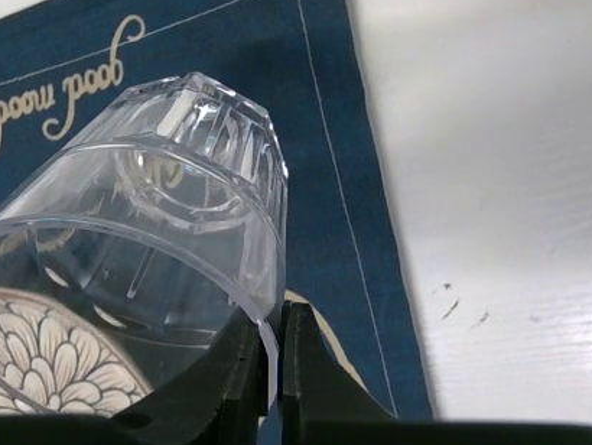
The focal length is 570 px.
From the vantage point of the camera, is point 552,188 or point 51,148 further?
point 51,148

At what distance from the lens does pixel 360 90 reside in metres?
0.232

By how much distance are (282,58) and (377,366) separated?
14.6cm

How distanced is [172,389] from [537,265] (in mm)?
193

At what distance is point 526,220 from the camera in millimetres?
233

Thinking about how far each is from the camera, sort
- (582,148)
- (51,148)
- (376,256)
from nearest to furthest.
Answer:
(582,148) < (376,256) < (51,148)

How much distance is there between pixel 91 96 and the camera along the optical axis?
0.850 feet

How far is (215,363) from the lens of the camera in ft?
0.323

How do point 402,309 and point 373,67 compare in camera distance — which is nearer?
point 373,67

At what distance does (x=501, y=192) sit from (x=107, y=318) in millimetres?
160

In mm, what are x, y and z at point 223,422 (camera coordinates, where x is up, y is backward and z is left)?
(-26, -74, 10)

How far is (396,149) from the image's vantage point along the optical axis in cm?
23.7

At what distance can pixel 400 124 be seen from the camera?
234 millimetres

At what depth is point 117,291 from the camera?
174mm

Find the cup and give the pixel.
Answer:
(135,210)

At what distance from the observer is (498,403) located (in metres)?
0.260

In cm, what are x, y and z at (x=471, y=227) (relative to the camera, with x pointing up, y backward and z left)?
(-0.2, -23.9, -7.4)

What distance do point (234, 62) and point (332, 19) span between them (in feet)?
0.146
